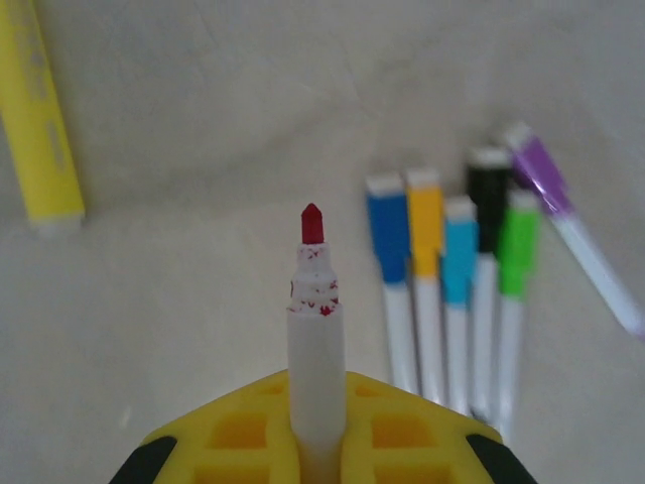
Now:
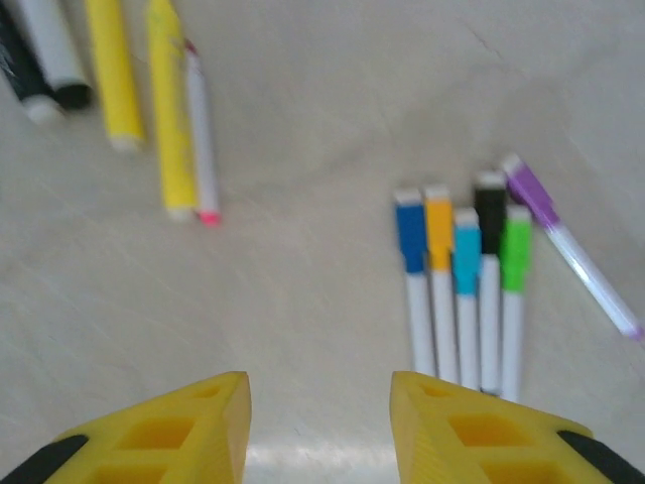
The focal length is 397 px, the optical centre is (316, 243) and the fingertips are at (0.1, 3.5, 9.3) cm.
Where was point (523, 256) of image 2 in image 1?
[527, 254]
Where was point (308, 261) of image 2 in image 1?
[254, 275]
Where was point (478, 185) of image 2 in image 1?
[473, 164]
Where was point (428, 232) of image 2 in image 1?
[412, 230]
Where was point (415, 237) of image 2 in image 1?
[395, 237]
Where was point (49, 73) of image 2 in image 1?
out of view
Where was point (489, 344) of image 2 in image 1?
[482, 360]
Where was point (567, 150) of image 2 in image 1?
[581, 114]
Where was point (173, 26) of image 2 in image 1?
out of view
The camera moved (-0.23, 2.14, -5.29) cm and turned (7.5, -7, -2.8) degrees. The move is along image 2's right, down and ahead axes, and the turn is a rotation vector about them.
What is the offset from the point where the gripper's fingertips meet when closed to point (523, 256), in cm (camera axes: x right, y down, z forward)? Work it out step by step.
Same point in image 1: (527, 254)
Lens distortion: small
Without the rotation = (527, 254) rotated by (-7.5, 7, 2.8) degrees = (595, 322)
Disparity in x = 595 - 523 = 72 px
Pixels from centre = 595 - 316 = 279 px
Depth = (focal length · move right - pixels from centre · move ahead) / disparity = (397 · (-0.23) - 279 · (-5.29)) / 72 = (-91.31 - (-1475.91)) / 72 = 1384.6 / 72 = 19.2 cm
Right of the camera = (x - centre x) · depth / focal length = (523 - 316) · 19.2 / 397 = 10.0 cm
Down from the camera = (y - centre y) · depth / focal length = (256 - 243) · 19.2 / 397 = 0.6 cm
From the fingertips = (right, down, depth) - fingertips = (10.0, 0.6, 19.2) - (0.1, 3.5, 9.3) = (9.9, -2.9, 9.9) cm
Between the fingers? no
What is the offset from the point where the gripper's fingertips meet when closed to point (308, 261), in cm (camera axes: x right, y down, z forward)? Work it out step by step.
Same point in image 1: (254, 275)
Lens distortion: small
Without the rotation = (254, 275) rotated by (-7.5, 7, 2.8) degrees = (300, 326)
Disparity in y = 326 - 261 = 65 px
Pixels from centre = 326 - 243 = 83 px
Depth = (focal length · move down - pixels from centre · move ahead) / disparity = (397 · 2.14 - 83 · (-5.29)) / 65 = (849.58 - (-439.07)) / 65 = 1288.65 / 65 = 19.8 cm
Right of the camera = (x - centre x) · depth / focal length = (308 - 316) · 19.8 / 397 = -0.4 cm
Down from the camera = (y - centre y) · depth / focal length = (261 - 243) · 19.8 / 397 = 0.9 cm
From the fingertips = (right, down, depth) - fingertips = (-0.4, 0.9, 19.8) - (0.1, 3.5, 9.3) = (-0.5, -2.6, 10.5) cm
Between the fingers? no
